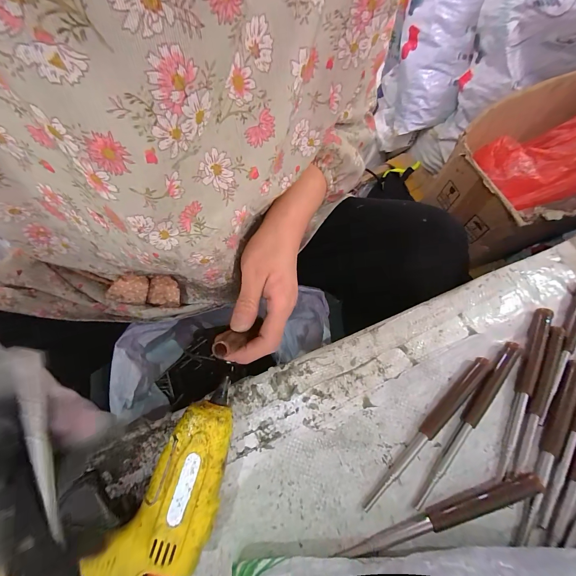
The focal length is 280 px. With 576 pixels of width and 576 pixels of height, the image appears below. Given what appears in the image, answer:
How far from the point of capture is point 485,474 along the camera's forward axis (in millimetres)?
247

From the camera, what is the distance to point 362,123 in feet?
1.049

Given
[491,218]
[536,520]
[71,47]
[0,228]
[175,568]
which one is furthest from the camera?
[491,218]

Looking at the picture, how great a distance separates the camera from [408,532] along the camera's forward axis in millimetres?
224

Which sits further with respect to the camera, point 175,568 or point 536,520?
point 536,520

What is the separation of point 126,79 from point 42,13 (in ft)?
0.084

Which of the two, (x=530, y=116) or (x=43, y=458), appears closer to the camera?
(x=43, y=458)

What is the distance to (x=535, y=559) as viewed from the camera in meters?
0.194

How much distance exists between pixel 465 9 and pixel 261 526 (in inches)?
40.47

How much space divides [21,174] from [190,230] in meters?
0.111

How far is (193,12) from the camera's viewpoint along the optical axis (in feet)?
0.338

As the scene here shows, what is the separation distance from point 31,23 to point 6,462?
7.35 inches

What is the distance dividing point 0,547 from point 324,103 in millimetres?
303

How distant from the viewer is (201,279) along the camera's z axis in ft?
0.739

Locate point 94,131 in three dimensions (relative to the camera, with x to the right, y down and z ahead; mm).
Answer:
(-80, -65, 116)

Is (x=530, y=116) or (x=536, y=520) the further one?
(x=530, y=116)

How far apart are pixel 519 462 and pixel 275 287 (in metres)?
0.266

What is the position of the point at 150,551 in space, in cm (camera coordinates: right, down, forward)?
(-9.0, 17.2, 18.3)

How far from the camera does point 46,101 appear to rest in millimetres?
107

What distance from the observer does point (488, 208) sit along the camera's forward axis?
526mm

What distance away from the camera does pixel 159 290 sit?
0.333 m

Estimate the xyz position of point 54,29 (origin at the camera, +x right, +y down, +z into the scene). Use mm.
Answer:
(-77, -85, 92)

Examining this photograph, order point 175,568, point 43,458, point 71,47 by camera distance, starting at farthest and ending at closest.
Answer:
1. point 175,568
2. point 43,458
3. point 71,47
